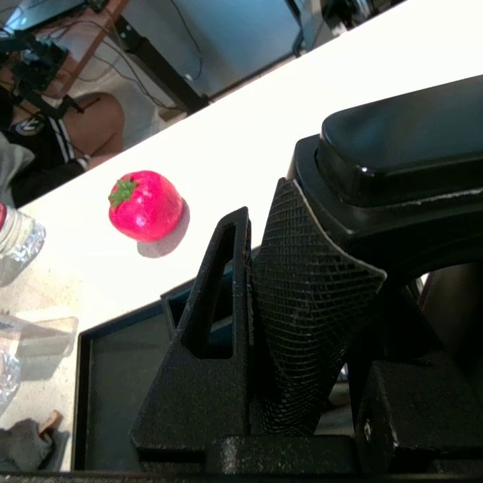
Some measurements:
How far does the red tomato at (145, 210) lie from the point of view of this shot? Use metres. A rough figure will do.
I'd say 0.44 metres.
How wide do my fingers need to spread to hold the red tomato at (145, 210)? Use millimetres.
My estimate is 78 millimetres.
